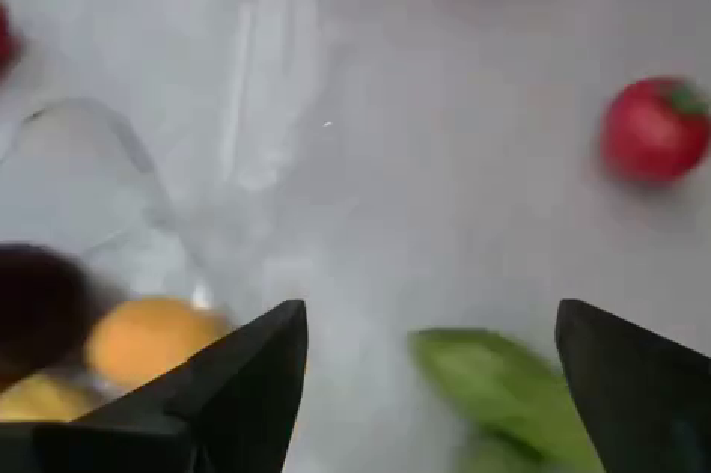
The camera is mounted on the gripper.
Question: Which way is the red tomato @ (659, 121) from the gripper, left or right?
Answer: right

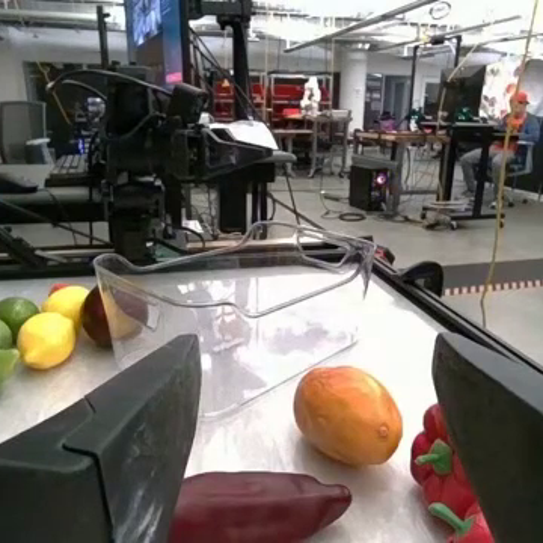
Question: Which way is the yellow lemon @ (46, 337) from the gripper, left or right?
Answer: left

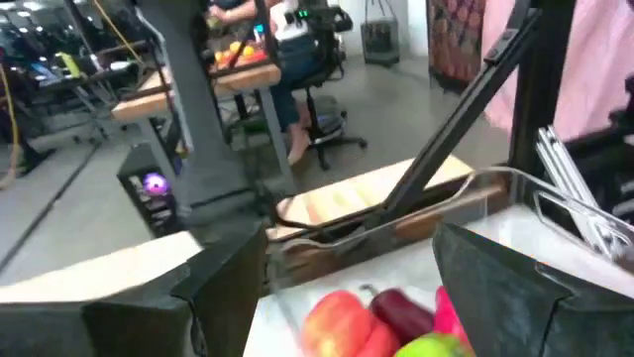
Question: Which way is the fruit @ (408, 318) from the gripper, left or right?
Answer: right

